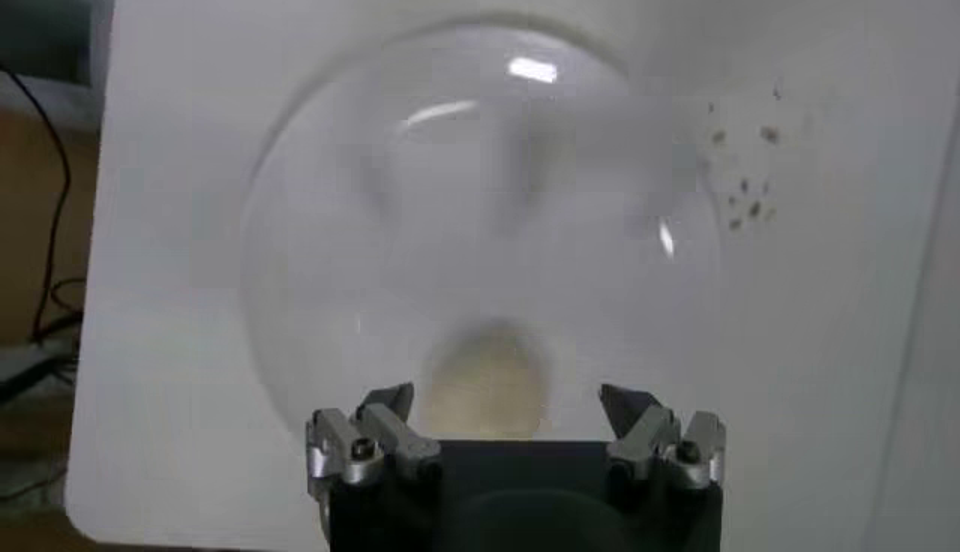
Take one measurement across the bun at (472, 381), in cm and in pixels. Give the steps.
Real size ≈ 7.8 cm
Edge pixels: (432, 381), (543, 381)
Size in pixels = 543 - 432 = 111 px
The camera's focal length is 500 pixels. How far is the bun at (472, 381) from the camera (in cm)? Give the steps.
Depth = focal length · real size / size in pixels = 500 · 7.8 / 111 = 35.1 cm
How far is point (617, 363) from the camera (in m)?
0.358
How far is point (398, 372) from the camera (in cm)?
33.8
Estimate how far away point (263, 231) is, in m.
0.305
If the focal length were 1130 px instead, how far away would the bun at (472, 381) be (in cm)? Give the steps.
Depth = focal length · real size / size in pixels = 1130 · 7.8 / 111 = 79.4 cm
